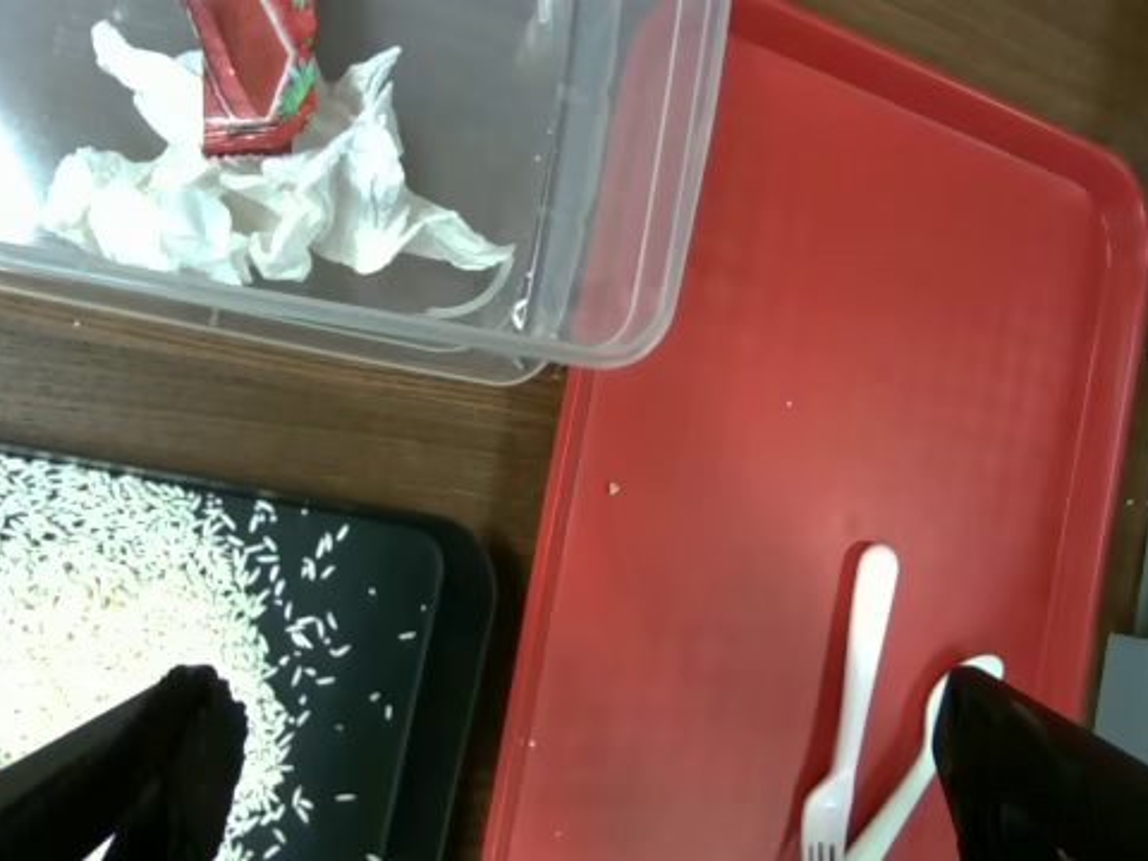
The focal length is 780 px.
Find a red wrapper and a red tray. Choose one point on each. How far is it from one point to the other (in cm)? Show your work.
Red wrapper: pixel (266, 111), depth: about 20.8 cm
Red tray: pixel (878, 395), depth: about 35.3 cm
Difference in the image plane: about 23.0 cm
Depth difference = 35.3 - 20.8 = 14.5 cm
Total distance = sqrt(difference in the image plane^2 + depth difference^2) = sqrt(23.0^2 + 14.5^2) = 27.2 cm
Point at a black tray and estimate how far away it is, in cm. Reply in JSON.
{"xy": [374, 761], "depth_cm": 27.8}
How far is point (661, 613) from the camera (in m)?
0.317
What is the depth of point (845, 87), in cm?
34.1
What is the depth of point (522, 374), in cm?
29.2
